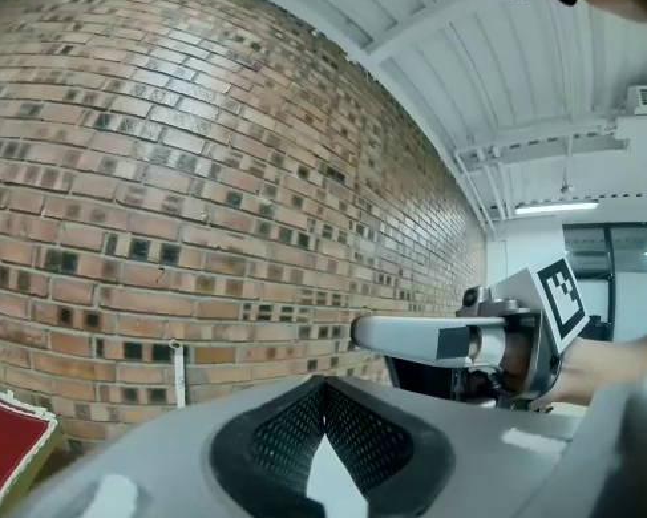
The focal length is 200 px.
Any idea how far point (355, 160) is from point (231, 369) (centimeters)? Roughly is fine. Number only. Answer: 92
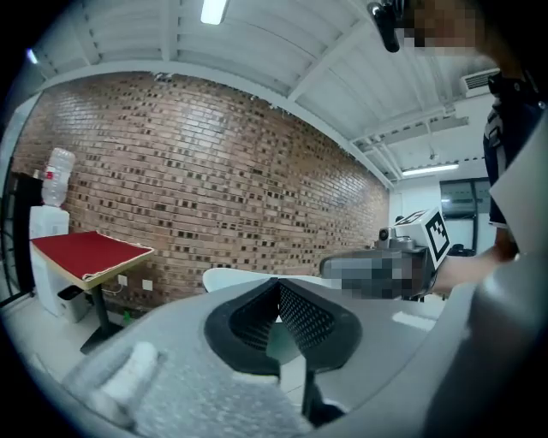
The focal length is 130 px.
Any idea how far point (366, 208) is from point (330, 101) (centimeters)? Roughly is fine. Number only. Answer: 190
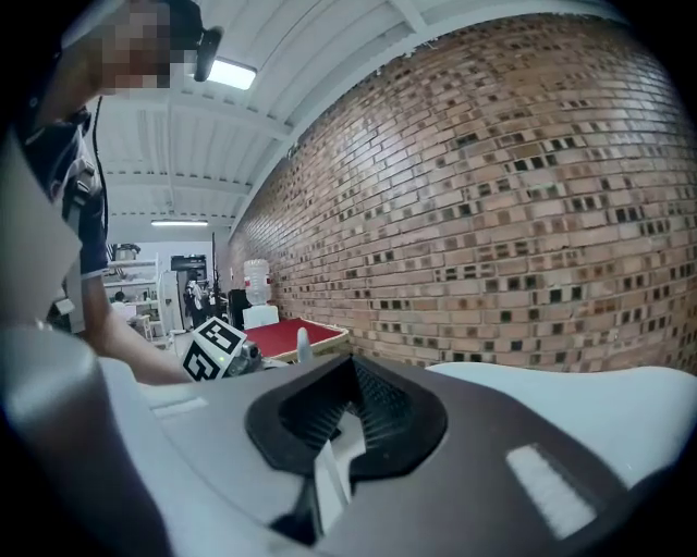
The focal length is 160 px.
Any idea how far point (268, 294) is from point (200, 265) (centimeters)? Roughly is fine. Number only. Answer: 334
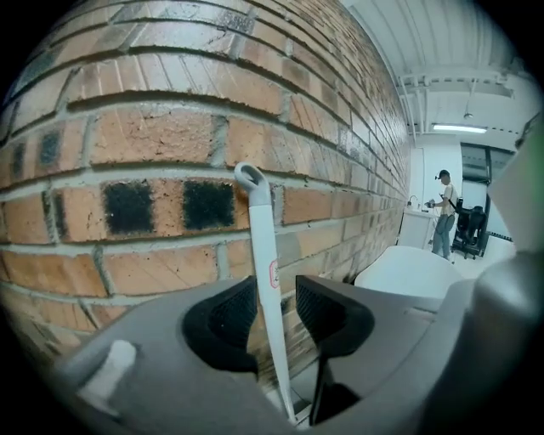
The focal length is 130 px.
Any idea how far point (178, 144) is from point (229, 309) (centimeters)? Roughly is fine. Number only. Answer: 12
